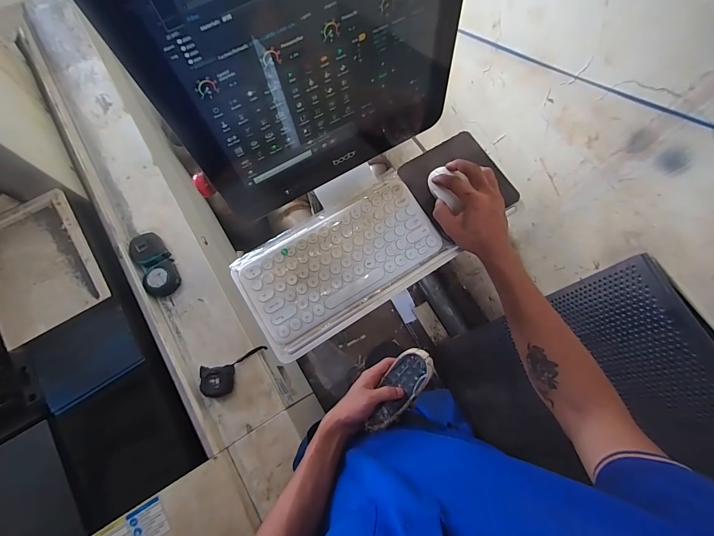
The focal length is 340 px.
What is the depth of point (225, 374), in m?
0.73
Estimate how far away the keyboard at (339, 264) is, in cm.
50.3
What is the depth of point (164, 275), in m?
0.79
